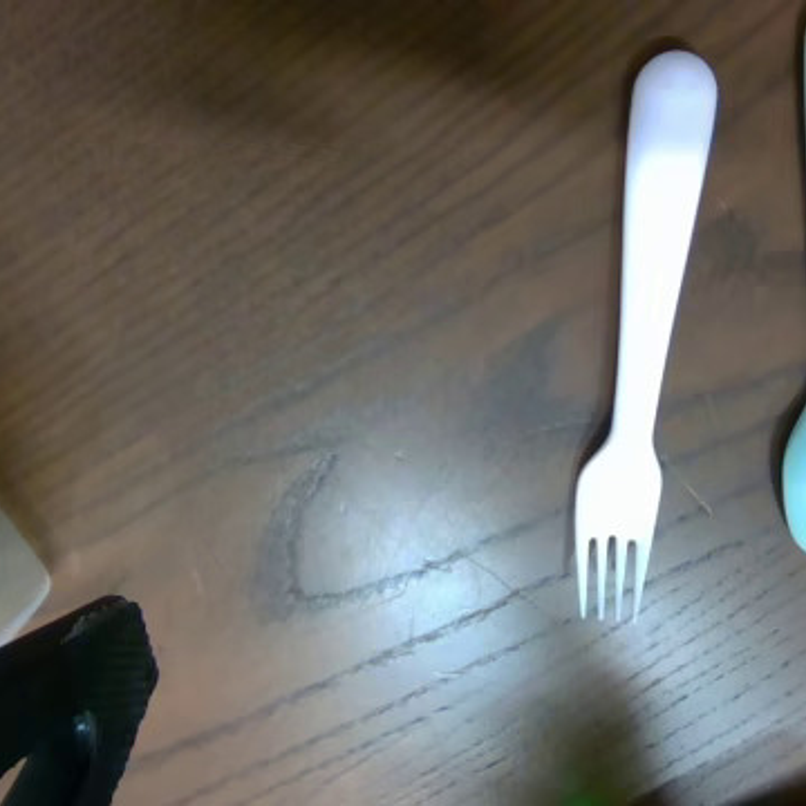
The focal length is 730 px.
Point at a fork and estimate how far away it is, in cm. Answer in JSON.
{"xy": [675, 88], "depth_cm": 18.4}
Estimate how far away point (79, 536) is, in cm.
22.4
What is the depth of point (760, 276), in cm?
20.6
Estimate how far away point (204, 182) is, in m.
0.197
